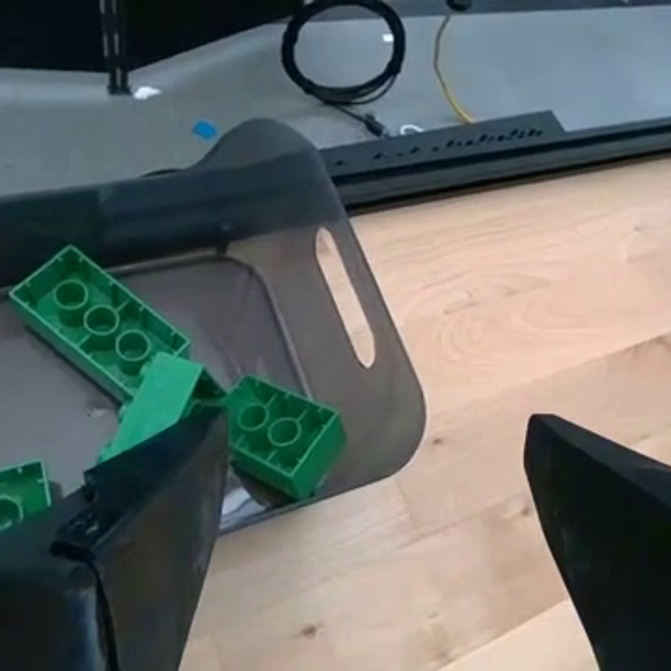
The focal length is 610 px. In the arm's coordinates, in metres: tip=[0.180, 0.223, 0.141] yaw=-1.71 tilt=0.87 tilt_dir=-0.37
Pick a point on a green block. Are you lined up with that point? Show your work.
Green block: at (84, 314)
Going straight down, the gripper lands at: (255, 567)
Offset right in the image ≈ -0.077 m
Offset up in the image ≈ 0.091 m
Image right, in the arm's axes = (cos(yaw), sin(yaw)) = (cos(-1.71), sin(-1.71)) = (-0.139, -0.990)
Image up, in the arm's axes = (-sin(yaw), cos(yaw)) = (0.990, -0.139)
Move = offset right · image right + offset up · image up = -0.077 · (-0.139, -0.990) + 0.091 · (0.990, -0.139) = (0.101, 0.064) m
New position = tip + move = (0.180, 0.223) + (0.101, 0.064) = (0.281, 0.287) m
Distance to move = √(0.101² + 0.064²) = 0.120 m
Lined up (within 0.02 m)? 0.120 ≥ 0.02, so no
